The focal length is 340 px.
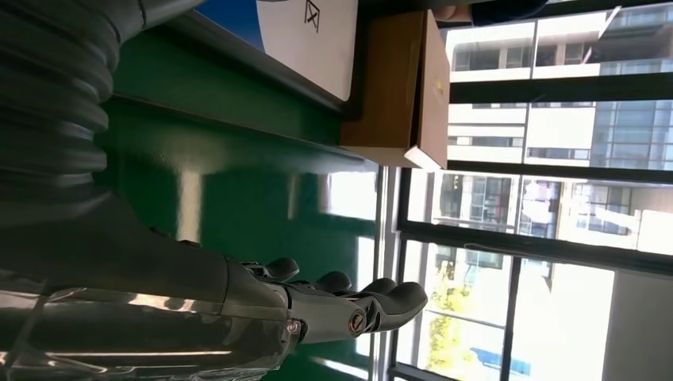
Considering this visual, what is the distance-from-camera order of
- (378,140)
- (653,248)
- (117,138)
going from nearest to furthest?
1. (117,138)
2. (378,140)
3. (653,248)

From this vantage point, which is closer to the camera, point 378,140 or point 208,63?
point 208,63

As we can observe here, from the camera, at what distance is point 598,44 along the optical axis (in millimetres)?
2365

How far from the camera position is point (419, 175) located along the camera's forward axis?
9.807 feet

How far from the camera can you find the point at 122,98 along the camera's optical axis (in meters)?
0.256

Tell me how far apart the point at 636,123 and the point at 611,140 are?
0.169m

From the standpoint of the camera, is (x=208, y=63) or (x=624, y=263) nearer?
(x=208, y=63)

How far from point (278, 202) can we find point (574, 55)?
2.859 meters

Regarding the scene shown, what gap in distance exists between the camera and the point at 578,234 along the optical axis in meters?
2.397

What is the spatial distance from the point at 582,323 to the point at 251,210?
285.9 cm

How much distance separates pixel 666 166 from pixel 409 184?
1692 millimetres

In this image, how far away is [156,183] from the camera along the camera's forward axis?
0.294 m

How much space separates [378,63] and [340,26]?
0.097 m

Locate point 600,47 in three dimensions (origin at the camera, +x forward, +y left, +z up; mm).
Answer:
(2358, -1846, 1029)

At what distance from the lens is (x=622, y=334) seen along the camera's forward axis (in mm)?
2150

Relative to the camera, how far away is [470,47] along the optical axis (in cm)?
281.1

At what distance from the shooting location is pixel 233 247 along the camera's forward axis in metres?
0.395

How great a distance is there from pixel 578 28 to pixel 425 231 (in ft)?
6.076

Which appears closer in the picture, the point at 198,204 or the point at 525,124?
the point at 198,204

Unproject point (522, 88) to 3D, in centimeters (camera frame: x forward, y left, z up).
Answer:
(258.3, -142.4, 81.0)

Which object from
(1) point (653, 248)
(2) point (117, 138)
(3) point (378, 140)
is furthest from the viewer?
(1) point (653, 248)

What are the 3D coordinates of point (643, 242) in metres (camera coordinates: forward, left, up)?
(2.210, -2.010, -0.311)

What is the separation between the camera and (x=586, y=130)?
94.29 inches
